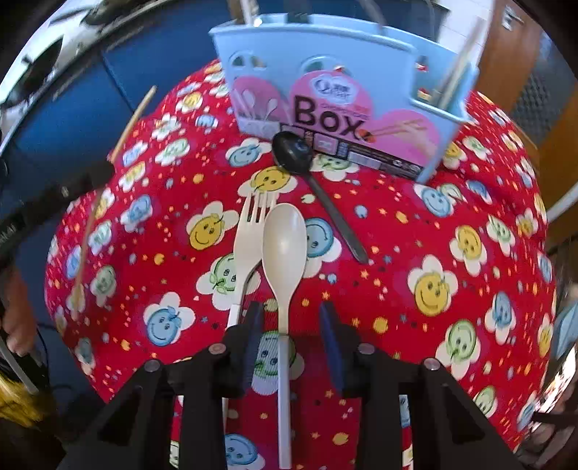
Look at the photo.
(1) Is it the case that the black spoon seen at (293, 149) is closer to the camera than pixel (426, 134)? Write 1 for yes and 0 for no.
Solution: 0
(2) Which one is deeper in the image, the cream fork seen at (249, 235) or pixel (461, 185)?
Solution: Pixel (461, 185).
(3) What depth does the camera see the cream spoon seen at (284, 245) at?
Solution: Roughly 13.5 cm.
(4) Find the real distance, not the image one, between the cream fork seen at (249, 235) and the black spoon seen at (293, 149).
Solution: Roughly 7.2 cm.
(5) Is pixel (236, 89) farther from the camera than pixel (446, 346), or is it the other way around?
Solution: Pixel (236, 89).
